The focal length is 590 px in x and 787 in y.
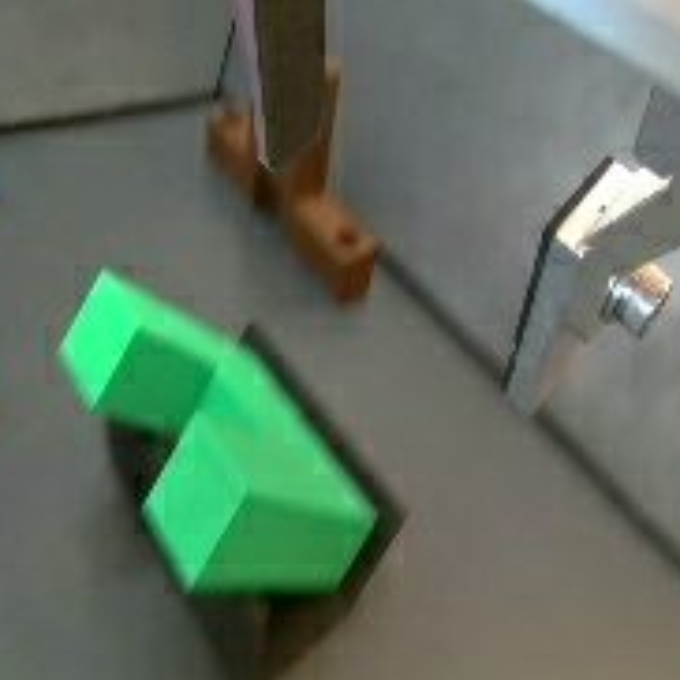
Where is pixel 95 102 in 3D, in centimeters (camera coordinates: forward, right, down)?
(49.9, -20.5, -14.9)

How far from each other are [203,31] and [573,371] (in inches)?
16.22

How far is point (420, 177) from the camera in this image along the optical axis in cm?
45.6

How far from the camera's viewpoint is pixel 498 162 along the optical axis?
1.406 feet

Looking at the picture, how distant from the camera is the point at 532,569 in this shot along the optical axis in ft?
0.987

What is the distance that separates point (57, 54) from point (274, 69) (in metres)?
0.411

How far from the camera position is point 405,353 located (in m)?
0.392

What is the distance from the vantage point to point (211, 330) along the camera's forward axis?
37.0 cm

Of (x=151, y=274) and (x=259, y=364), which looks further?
(x=151, y=274)

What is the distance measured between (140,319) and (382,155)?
0.985 ft

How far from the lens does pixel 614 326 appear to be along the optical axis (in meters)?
0.365

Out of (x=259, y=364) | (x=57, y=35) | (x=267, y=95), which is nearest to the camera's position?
(x=267, y=95)

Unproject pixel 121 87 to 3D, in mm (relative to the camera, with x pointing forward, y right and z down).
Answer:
(513, -188, -163)

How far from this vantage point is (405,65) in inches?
19.23

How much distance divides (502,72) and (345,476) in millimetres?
290

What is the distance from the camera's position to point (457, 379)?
38.6 centimetres

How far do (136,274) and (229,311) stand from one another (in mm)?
65

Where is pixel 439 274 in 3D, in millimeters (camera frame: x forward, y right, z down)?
(428, 73, -36)

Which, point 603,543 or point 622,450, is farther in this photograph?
point 622,450

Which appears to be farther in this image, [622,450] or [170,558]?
[622,450]

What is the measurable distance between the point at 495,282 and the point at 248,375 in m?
0.202

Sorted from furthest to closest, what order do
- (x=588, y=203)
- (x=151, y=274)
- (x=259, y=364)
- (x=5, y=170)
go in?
(x=5, y=170)
(x=151, y=274)
(x=259, y=364)
(x=588, y=203)

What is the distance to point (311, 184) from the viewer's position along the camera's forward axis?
427 millimetres
